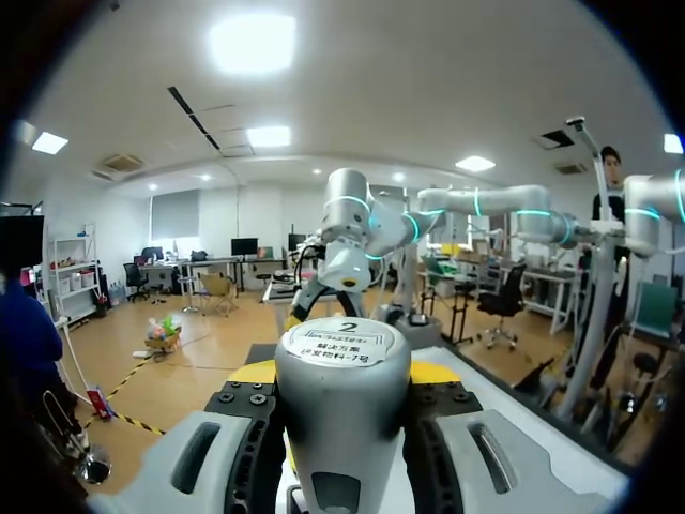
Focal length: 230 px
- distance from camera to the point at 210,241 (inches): 174.7
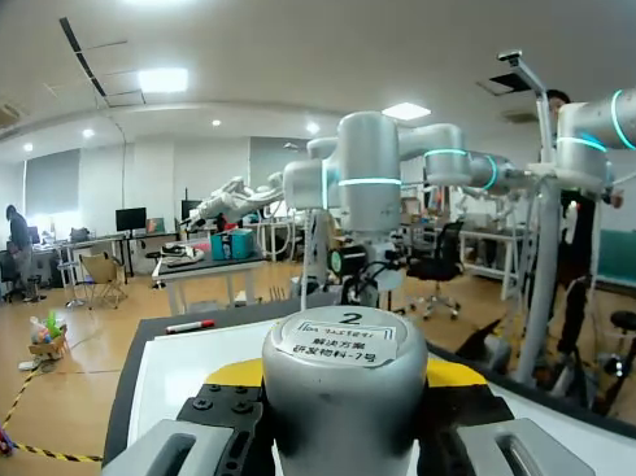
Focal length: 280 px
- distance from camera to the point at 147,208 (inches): 167.1
